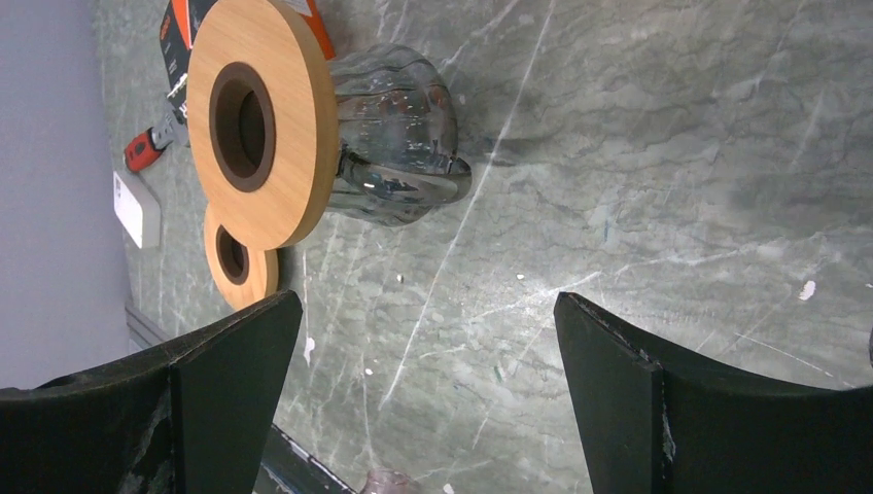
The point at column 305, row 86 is 10.7 cm above the work surface.
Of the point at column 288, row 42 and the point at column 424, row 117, the point at column 424, row 117 is lower.
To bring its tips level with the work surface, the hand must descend 11.3 cm.
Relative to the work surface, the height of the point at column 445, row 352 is 0.0 cm.
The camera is 21.9 cm above the work surface.
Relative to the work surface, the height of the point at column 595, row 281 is 0.0 cm.
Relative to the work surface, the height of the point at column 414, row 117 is 3.9 cm.
